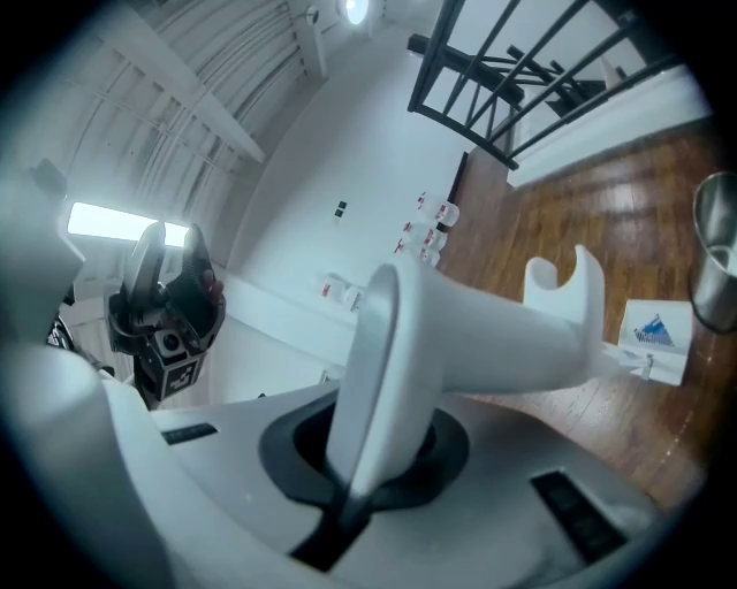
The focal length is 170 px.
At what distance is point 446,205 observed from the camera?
1.846 meters

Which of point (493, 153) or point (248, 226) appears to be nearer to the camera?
point (493, 153)

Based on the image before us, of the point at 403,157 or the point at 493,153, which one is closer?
the point at 493,153

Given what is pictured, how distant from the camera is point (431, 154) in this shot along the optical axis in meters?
2.050

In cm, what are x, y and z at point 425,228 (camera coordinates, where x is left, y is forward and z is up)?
(-69.9, 201.2, 76.6)

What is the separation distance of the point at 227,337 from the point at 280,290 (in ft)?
4.010

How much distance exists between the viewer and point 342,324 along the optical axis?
2.256 meters

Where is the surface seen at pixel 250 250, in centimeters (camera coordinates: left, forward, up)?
(166.5, 213.4, 56.7)

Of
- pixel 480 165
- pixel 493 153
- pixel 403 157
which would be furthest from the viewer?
pixel 403 157

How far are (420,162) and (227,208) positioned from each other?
2.864 m

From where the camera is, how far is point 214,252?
80.99 inches

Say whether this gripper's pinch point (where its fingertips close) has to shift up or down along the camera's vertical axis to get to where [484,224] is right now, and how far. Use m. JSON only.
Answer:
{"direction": "up", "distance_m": 0.620}

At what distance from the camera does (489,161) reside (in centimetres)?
141.5

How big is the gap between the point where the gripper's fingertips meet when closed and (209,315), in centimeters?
17.4

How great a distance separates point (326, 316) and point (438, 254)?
5.426ft

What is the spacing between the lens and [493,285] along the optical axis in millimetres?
973

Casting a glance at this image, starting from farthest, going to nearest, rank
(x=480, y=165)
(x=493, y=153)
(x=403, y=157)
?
(x=403, y=157) → (x=480, y=165) → (x=493, y=153)

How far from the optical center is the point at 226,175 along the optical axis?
1689 millimetres

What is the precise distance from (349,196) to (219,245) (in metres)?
2.043

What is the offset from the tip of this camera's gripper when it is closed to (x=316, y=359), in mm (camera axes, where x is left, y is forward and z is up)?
(742, 2208, -934)

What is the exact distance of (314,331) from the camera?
7.288ft

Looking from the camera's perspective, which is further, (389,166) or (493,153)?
(389,166)

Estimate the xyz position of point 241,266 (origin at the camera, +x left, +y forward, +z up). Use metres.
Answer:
(1.833, 2.154, 0.347)

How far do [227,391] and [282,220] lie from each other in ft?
10.239

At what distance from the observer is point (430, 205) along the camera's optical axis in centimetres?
187.9

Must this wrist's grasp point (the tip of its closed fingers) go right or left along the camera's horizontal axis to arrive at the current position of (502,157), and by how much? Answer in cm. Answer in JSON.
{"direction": "right", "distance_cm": 92.6}

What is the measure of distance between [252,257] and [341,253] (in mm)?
1274
